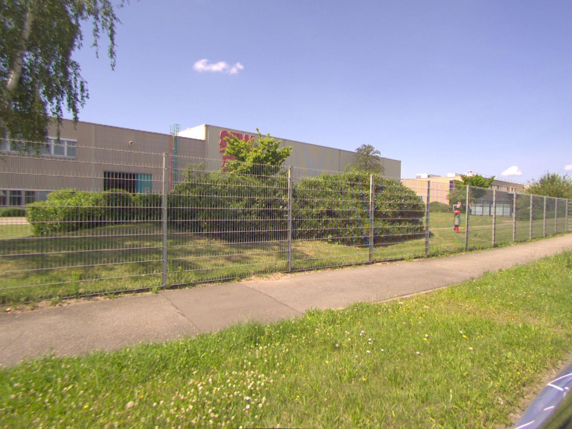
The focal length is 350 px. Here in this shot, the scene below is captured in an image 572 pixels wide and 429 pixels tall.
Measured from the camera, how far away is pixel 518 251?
1224cm

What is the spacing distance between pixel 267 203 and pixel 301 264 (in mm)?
2612

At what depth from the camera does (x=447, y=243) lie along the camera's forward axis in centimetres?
1267

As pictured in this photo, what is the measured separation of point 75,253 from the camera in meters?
6.65

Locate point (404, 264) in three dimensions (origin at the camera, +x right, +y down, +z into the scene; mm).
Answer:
(2860, 1157, 8704)

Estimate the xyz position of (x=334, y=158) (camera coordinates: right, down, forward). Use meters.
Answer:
(9.36, -10.45, 69.13)

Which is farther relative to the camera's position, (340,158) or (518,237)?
(340,158)

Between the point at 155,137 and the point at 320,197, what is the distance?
38933mm

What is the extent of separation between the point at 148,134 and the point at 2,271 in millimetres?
41975

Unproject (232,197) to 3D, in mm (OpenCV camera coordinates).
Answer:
(-1438, -453, 9461)

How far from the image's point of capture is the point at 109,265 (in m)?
6.26

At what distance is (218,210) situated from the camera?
8664mm

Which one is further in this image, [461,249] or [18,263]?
[461,249]

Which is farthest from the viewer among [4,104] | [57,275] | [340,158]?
[340,158]

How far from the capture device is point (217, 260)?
7384 millimetres

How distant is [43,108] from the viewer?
664cm

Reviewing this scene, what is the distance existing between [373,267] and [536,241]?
1159 cm

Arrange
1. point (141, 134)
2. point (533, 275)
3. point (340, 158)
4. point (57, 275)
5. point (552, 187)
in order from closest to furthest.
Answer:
point (57, 275), point (533, 275), point (552, 187), point (141, 134), point (340, 158)

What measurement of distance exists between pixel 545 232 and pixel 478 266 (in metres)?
12.2

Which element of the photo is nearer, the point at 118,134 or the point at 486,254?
the point at 486,254

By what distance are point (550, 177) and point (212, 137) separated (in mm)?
41594

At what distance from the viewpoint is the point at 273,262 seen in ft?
24.5

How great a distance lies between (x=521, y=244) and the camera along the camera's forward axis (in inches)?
576
